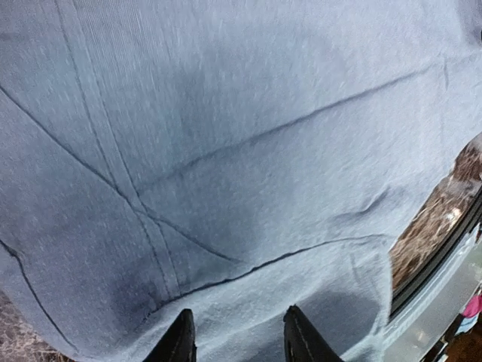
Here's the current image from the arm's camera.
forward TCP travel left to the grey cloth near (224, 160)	3.3 centimetres
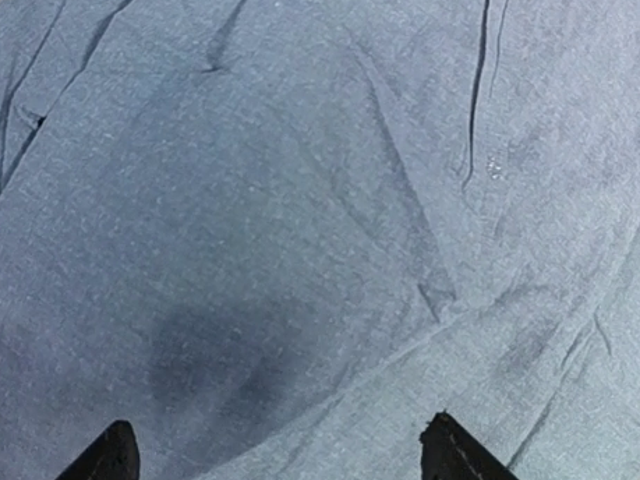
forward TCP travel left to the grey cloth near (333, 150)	8.4 centimetres
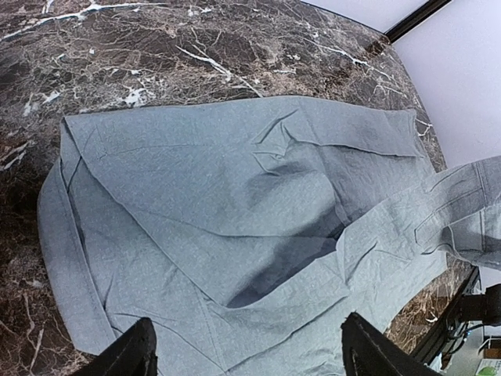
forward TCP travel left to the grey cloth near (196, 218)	14.0 centimetres
